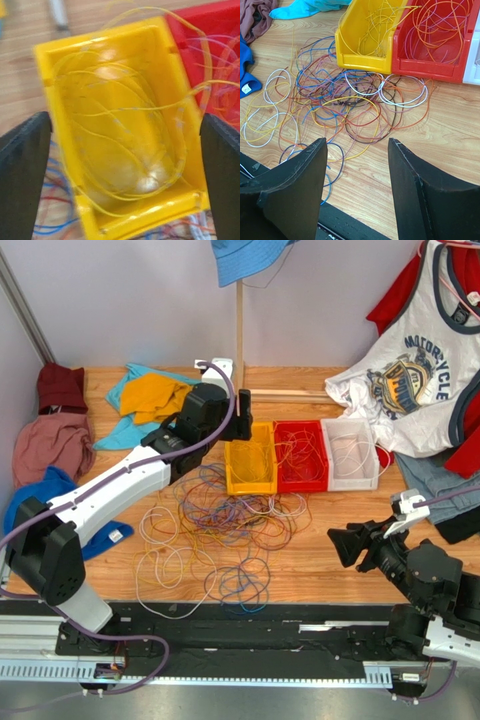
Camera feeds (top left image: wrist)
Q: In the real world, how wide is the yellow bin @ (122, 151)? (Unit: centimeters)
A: 12.1 centimeters.
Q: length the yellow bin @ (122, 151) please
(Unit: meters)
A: 0.177 meters.
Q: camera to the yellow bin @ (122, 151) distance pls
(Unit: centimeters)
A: 36.2 centimeters.
